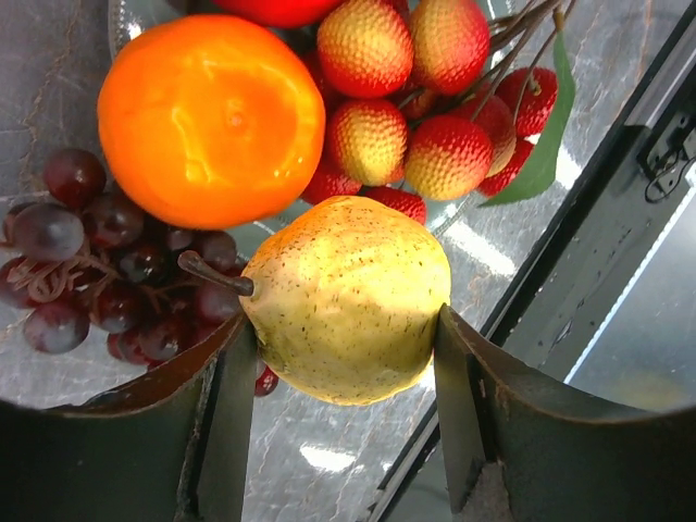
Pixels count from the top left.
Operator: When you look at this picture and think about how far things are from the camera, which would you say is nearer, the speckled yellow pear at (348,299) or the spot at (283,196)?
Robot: the speckled yellow pear at (348,299)
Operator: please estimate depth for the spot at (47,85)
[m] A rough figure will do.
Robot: 0.18 metres
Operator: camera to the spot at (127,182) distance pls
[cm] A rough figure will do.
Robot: 14 centimetres
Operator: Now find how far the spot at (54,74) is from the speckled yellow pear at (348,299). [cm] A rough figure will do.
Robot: 17 centimetres
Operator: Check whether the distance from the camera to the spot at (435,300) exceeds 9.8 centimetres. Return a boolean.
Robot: true
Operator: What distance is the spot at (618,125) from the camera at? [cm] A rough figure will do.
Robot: 36 centimetres
